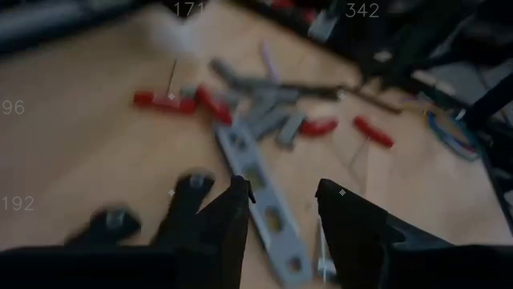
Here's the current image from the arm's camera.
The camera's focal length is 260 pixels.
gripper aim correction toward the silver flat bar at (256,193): left: 0 in, then down: 4 in
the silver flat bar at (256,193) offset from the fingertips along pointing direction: 6 in
